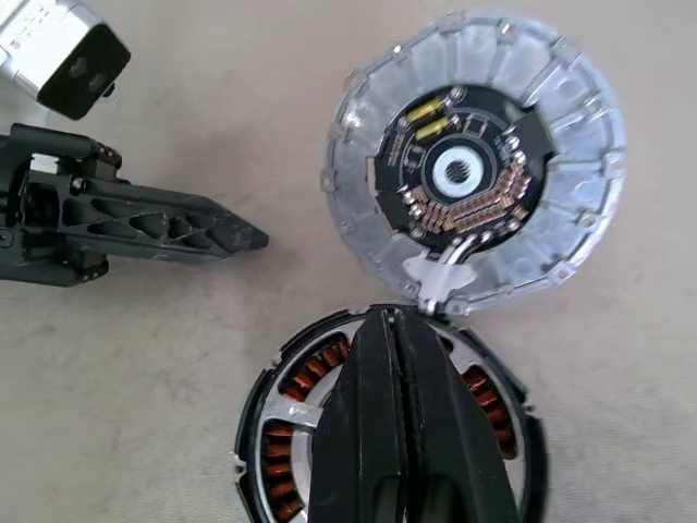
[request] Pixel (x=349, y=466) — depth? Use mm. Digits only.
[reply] 62
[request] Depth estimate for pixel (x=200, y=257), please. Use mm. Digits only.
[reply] 165
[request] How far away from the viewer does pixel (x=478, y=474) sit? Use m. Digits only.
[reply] 0.061
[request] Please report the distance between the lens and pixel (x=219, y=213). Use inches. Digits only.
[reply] 6.3
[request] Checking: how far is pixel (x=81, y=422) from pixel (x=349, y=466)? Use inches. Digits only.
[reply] 5.9
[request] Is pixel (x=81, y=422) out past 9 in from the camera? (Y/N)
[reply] N.
